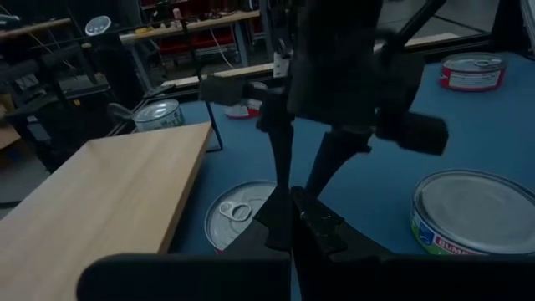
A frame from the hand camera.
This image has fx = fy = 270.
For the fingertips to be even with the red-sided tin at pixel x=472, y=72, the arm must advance 314 mm.
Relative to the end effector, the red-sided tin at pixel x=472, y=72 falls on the right.
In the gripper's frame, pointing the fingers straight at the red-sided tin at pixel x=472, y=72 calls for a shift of 287 mm right and 33 mm up.
